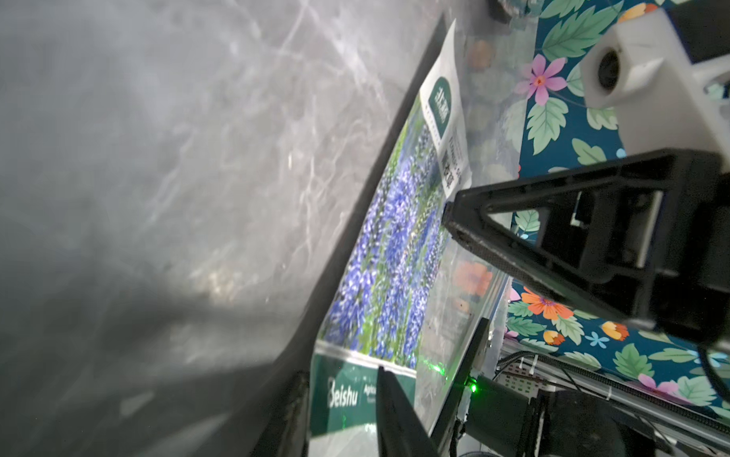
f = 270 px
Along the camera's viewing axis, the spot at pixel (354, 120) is four inches out.
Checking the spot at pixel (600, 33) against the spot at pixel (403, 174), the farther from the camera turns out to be the spot at pixel (600, 33).
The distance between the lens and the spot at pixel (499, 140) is eleven inches.
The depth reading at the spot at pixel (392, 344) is six inches.
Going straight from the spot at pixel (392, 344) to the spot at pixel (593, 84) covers seven inches.
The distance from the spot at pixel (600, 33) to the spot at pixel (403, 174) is seventeen inches.
